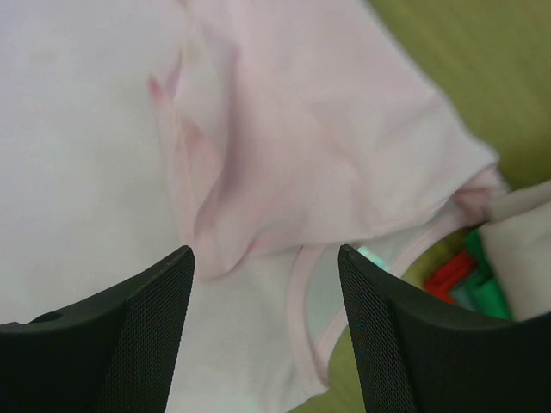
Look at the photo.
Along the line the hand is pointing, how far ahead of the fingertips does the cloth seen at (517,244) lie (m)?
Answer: 0.014m
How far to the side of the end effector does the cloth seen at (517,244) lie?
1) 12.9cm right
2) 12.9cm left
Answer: 1
